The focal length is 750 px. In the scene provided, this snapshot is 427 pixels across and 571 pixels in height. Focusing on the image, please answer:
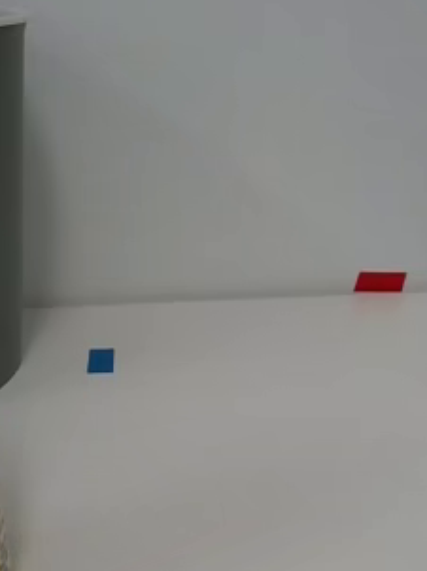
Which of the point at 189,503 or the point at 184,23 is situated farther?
the point at 184,23

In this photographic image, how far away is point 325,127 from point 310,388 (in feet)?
0.70

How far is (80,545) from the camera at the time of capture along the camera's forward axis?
13.90 inches

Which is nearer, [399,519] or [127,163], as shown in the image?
[399,519]

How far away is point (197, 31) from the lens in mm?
564

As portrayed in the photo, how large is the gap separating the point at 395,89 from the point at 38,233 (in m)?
0.30

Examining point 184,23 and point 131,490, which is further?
point 184,23

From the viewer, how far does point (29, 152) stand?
22.86 inches

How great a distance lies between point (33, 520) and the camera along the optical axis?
369mm

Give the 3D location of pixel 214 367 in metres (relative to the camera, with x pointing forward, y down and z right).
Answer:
(0.532, 0.059, 0.001)

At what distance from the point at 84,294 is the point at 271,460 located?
0.27 metres

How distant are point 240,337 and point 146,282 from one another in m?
0.10

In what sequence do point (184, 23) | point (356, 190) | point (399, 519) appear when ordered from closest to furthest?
point (399, 519) < point (184, 23) < point (356, 190)

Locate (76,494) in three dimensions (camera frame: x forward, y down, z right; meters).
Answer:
(0.391, 0.113, -0.074)

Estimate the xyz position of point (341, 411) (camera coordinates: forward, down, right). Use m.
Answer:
(0.484, 0.082, 0.083)

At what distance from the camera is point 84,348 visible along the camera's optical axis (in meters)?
0.56

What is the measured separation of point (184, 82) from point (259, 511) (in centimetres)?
33.3

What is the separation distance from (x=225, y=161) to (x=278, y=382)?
0.622 ft

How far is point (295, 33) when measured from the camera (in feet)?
1.88

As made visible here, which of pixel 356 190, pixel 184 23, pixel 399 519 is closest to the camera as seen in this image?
pixel 399 519

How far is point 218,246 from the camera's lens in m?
0.63

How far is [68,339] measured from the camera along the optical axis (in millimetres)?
569

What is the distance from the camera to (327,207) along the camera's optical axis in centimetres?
63.3
